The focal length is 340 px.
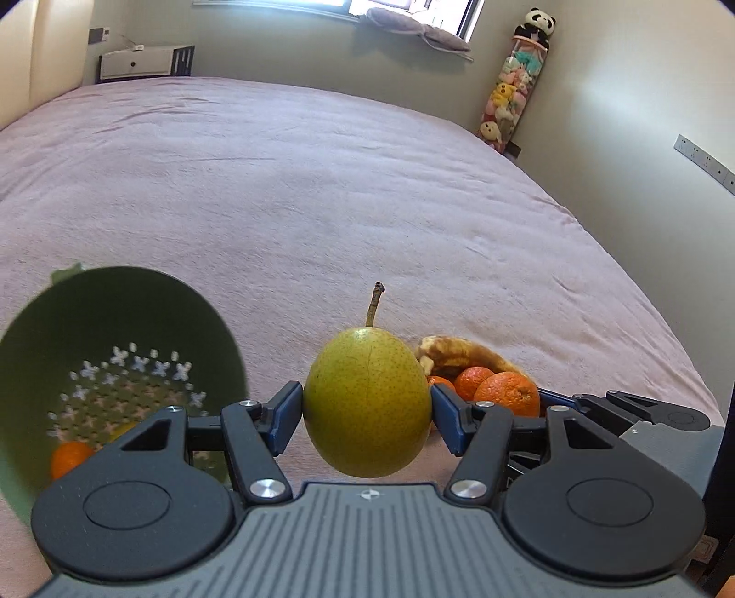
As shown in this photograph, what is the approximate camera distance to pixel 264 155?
0.607 meters

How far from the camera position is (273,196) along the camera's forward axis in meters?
0.496

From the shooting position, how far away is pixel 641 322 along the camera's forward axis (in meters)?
0.582

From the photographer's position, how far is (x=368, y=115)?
105.5cm

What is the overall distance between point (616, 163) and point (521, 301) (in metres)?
1.692

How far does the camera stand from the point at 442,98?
6.831 ft

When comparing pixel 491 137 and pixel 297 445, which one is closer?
pixel 297 445

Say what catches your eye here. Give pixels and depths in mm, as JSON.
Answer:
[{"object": "green colander", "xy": [114, 322], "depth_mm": 223}, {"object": "bed", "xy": [321, 184], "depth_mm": 568}, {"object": "pear", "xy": [367, 407], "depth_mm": 123}]

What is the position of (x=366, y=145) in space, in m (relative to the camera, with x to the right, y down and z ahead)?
(-0.008, -0.409, 0.795)

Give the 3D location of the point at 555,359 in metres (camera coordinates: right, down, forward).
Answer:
(0.241, 0.066, 0.396)

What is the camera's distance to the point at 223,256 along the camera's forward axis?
370 millimetres

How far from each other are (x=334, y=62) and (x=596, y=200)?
1.811 metres

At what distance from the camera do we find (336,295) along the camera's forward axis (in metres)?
0.374

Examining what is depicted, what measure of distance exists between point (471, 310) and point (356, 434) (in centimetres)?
32.7

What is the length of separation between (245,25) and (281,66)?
38.6cm

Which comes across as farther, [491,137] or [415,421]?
[491,137]

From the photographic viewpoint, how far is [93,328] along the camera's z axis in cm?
21.2

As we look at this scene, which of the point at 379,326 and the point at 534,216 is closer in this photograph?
the point at 379,326
